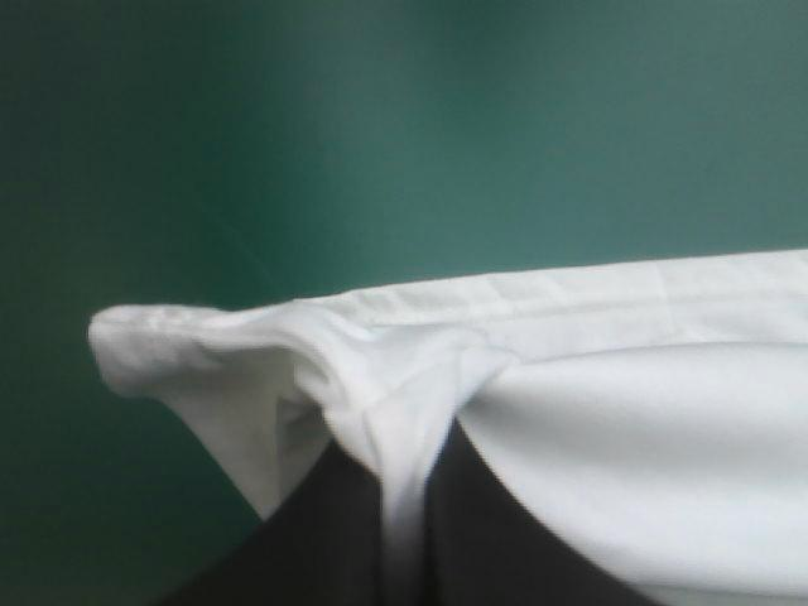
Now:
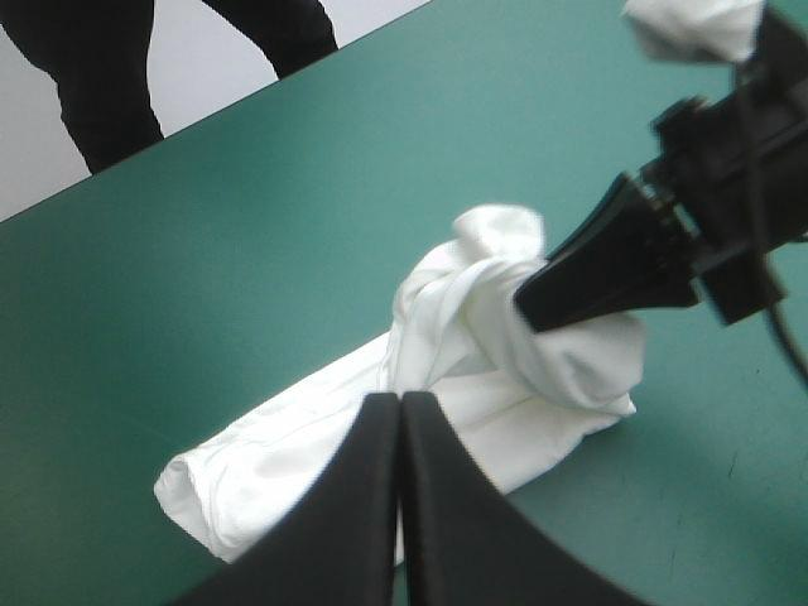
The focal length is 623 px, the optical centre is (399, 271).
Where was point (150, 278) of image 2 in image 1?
[320, 37]
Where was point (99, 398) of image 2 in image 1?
[185, 172]
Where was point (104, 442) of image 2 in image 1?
[167, 237]
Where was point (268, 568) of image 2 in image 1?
on the gripper
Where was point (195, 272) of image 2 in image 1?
[386, 52]
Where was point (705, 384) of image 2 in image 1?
out of view
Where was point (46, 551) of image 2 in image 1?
[20, 359]
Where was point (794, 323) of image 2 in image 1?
out of view
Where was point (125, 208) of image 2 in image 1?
out of view
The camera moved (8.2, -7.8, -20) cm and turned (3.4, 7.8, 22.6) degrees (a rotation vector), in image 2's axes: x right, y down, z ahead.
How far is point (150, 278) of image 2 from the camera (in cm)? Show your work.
Same point in image 1: (320, 37)
Lens distortion: small
Corrected for the turn = (320, 37) rotated by (-3.4, -7.8, -22.6) degrees = (157, 135)
Parallax in y = 135 - 278 = -143 px
Pixels from centre = 135 - 271 = -136 px
Depth = (focal length * move down - pixels from centre * move ahead) / parallax = (623 * (-7.8) - (-136) * (-20)) / (-143) = (-4859.4 - 2720) / (-143) = -7579.4 / (-143) = 53.0 cm
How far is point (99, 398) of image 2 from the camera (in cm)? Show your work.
Same point in image 1: (185, 172)
Lens distortion: small
Corrected for the turn = (185, 172) rotated by (-3.4, -7.8, -22.6) degrees = (72, 316)
Parallax in y = 316 - 398 = -82 px
Pixels from centre = 316 - 271 = 45 px
Depth = (focal length * move down - pixels from centre * move ahead) / parallax = (623 * (-7.8) - 45 * (-20)) / (-82) = (-4859.4 - (-900)) / (-82) = -3959.4 / (-82) = 48.3 cm
